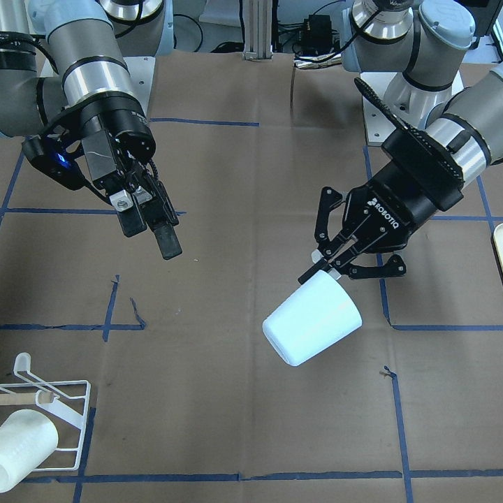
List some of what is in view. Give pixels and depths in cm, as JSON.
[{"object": "aluminium frame post", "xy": [257, 14], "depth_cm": 109.2}]
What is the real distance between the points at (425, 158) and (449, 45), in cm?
61.4
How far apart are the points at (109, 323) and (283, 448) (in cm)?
36.4
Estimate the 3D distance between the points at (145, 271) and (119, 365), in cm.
17.9
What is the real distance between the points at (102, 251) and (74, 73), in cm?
44.1
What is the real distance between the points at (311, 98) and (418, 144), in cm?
73.0
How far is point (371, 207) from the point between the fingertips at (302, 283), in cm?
10.9
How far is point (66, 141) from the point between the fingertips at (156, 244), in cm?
16.7
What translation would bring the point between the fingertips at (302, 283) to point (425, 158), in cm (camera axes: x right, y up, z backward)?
10.9, 11.8, 8.4
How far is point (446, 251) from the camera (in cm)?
94.9
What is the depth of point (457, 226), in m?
0.984
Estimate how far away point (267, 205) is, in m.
0.981
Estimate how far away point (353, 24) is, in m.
0.916
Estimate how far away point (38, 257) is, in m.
0.901
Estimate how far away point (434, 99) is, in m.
1.053
